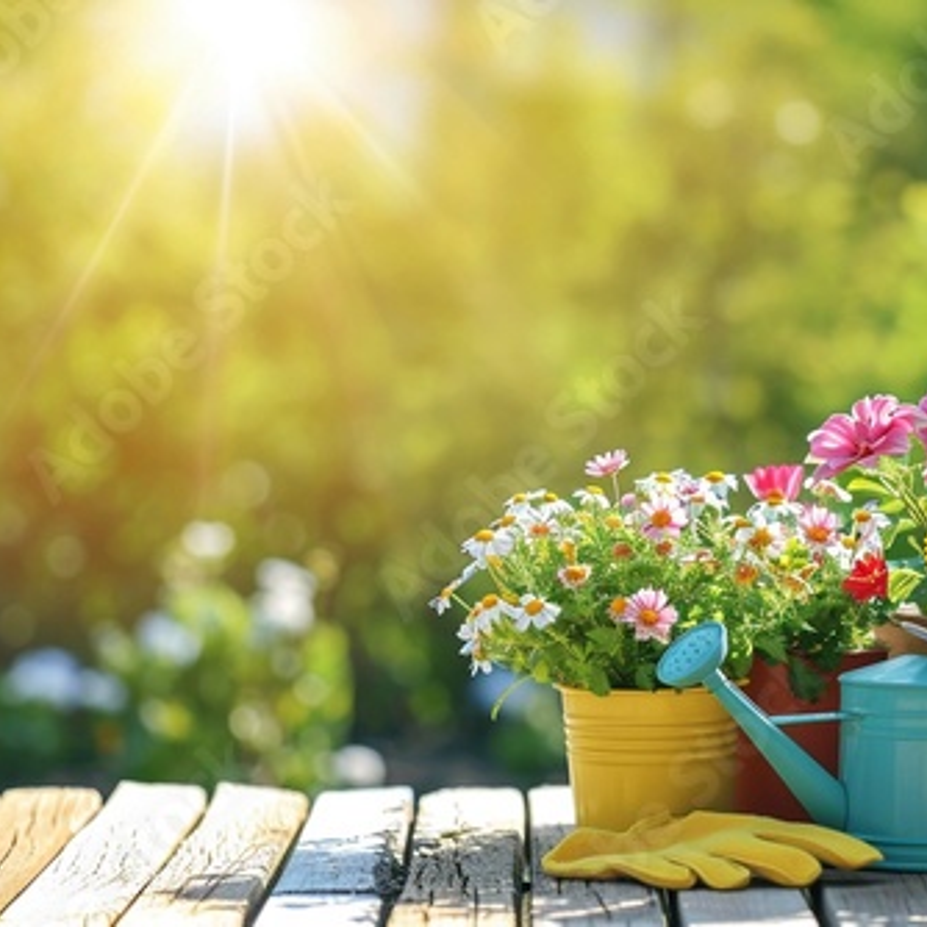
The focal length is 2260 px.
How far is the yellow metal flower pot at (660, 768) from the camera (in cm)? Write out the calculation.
Edge pixels: (566, 759), (737, 759)
Physical span ≈ 22.7 cm
Apparent span = 737 - 566 = 171 px
Depth = focal length · physical span / apparent span = 2260 · 22.7 / 171 = 300.0 cm
